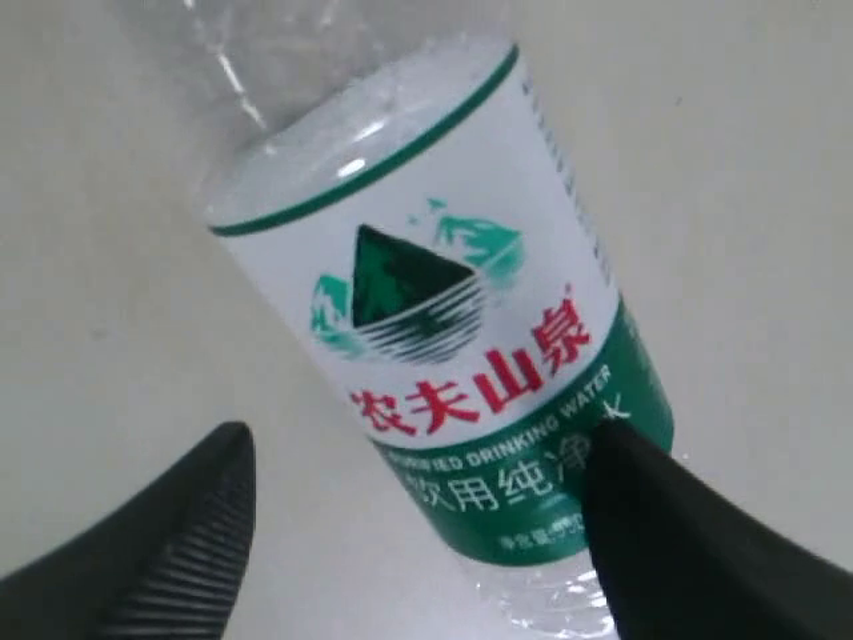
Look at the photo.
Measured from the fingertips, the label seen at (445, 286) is 4.1 centimeters away.
